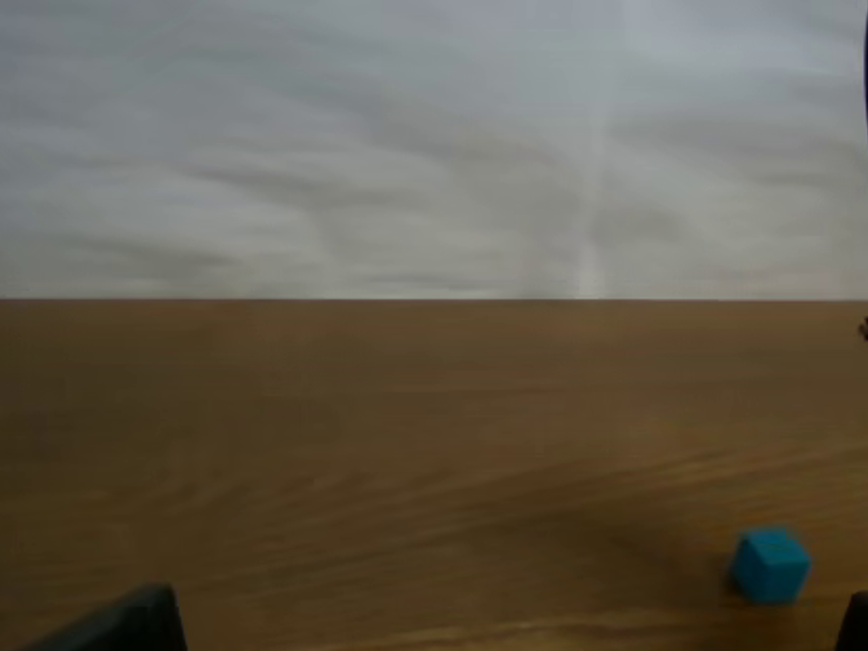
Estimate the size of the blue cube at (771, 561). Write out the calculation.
Real span: about 4.1 cm
Edges: (755, 602), (785, 530)
Span in the image = sqrt((785 - 755)^2 + (602 - 530)^2) = 78 px
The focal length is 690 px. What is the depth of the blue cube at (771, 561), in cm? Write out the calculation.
Distance = focal length * real span / span in the image = 690 * 4.1 / 78 = 36.3 cm
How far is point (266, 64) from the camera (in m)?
0.520
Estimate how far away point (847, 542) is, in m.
0.399
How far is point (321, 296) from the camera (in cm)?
62.4
